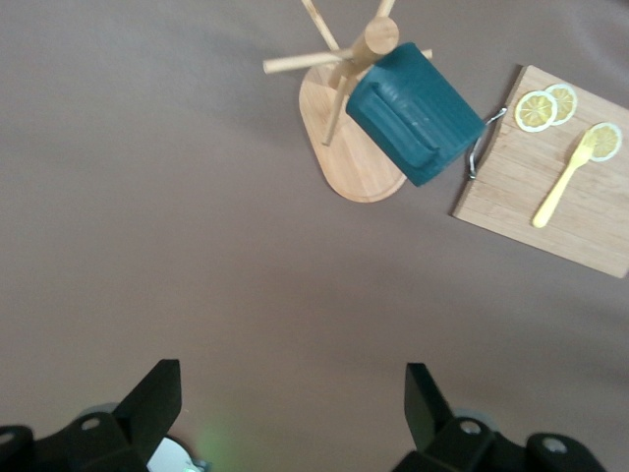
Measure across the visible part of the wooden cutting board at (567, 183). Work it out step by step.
True size: about 23.6 cm
Endpoints: (538, 247), (605, 101)
Size in pixels = sqrt((605 - 538)^2 + (247 - 101)^2) = 161 px
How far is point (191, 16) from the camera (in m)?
0.51
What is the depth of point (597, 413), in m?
0.75
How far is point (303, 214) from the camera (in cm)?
59.7
